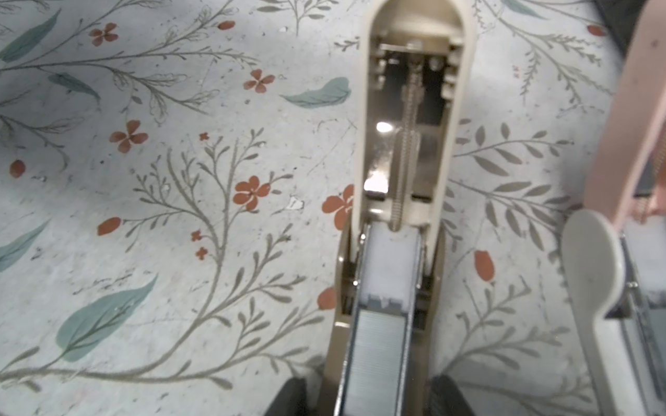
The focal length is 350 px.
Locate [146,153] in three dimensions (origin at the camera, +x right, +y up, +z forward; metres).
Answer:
(-0.071, 0.020, 0.144)

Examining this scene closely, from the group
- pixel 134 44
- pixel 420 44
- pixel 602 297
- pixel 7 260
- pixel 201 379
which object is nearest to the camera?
pixel 420 44

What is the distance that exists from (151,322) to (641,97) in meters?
0.143

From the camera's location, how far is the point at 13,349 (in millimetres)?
120

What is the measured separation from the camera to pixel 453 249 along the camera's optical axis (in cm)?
11.2

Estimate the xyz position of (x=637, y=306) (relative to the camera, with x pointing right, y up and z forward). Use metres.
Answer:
(0.077, -0.023, 0.082)

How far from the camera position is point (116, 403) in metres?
0.109

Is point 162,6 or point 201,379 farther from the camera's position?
point 162,6

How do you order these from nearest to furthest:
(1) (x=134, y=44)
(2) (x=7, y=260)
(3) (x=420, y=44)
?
(3) (x=420, y=44), (2) (x=7, y=260), (1) (x=134, y=44)

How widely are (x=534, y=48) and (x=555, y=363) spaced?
0.384 ft

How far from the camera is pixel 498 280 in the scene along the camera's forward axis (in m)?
0.106

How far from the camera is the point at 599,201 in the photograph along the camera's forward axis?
0.283ft

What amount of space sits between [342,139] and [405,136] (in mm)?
58

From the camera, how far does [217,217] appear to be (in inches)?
5.06

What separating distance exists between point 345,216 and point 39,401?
10.1cm

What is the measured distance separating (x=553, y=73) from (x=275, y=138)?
11.6cm

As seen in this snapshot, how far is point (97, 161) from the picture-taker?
14.5 centimetres

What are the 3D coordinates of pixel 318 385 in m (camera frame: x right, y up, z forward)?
(-0.004, -0.047, 0.102)

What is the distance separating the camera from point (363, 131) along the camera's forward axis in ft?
0.255

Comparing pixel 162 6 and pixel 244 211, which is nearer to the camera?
pixel 244 211

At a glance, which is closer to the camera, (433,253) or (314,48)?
(433,253)

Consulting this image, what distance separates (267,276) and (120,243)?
5.3cm

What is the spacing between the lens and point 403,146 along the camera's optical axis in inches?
3.18
